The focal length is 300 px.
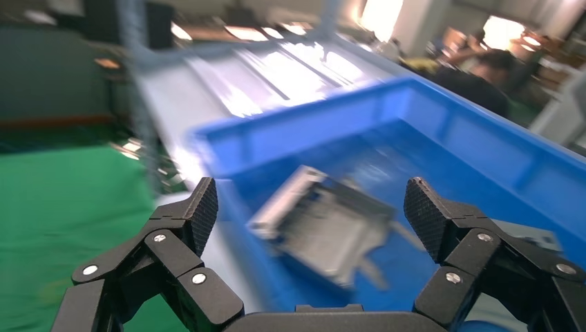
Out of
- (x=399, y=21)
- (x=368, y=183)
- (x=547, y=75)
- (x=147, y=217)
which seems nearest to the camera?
(x=368, y=183)

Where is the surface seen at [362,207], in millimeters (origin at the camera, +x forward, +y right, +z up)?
(338, 76, -43)

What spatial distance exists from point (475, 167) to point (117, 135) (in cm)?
222.6

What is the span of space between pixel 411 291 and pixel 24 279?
1.947ft

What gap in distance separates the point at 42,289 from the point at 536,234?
0.694 m

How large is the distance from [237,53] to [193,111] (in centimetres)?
24.0

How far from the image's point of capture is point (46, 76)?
6.080ft

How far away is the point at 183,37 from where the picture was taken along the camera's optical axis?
2.041 metres

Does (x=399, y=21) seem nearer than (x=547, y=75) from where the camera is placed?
No

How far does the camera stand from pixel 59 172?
2.269 ft

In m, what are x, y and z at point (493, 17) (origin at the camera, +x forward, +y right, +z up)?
(3.685, 2.447, 1.871)

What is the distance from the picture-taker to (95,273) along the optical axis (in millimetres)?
86

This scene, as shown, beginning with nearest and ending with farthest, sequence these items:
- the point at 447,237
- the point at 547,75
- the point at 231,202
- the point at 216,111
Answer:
the point at 447,237
the point at 231,202
the point at 216,111
the point at 547,75

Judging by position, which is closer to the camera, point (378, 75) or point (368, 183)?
point (368, 183)

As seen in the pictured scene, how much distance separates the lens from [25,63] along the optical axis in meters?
1.771

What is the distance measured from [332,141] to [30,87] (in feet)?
7.371

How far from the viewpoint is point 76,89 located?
1975mm

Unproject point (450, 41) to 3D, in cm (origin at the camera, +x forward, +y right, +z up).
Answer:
(387.7, 201.3, 165.0)

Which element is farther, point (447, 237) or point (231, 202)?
point (231, 202)

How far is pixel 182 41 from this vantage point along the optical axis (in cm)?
203.2

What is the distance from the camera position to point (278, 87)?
562 mm

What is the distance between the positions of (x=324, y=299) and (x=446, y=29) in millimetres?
4399

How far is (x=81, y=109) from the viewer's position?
205.3 cm
